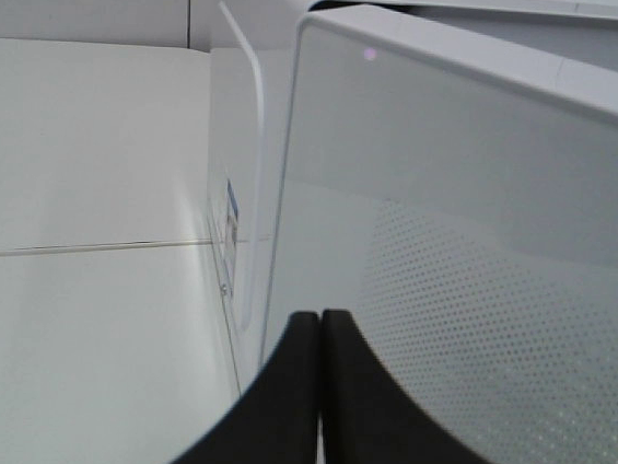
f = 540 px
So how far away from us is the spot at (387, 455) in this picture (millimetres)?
68mm
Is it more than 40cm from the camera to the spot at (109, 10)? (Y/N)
Y
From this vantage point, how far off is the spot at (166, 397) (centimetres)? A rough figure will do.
38cm
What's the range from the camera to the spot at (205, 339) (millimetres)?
423mm
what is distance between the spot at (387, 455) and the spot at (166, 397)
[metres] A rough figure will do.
0.34m
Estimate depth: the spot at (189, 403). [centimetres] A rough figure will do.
37cm
